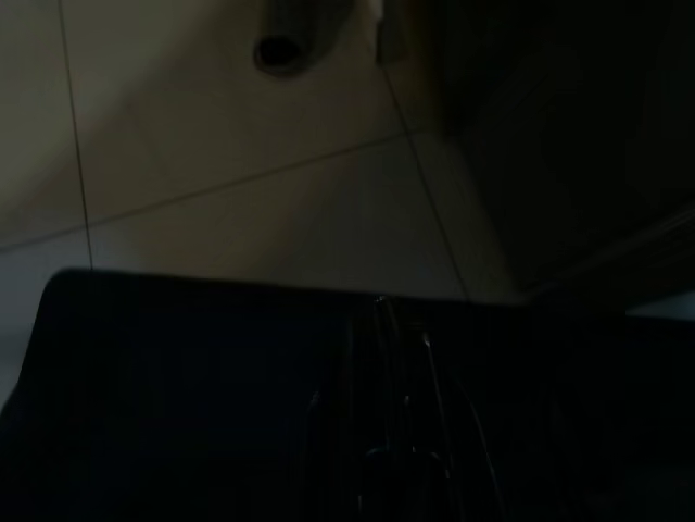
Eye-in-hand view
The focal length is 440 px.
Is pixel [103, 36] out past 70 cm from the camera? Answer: yes
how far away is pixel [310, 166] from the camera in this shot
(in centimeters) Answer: 77.4 cm
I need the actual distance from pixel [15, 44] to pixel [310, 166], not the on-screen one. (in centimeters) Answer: 64.9 cm
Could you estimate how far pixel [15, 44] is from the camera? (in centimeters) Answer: 84.4 cm
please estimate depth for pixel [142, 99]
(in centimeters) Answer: 81.0 cm
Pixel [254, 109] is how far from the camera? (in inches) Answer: 31.6 in
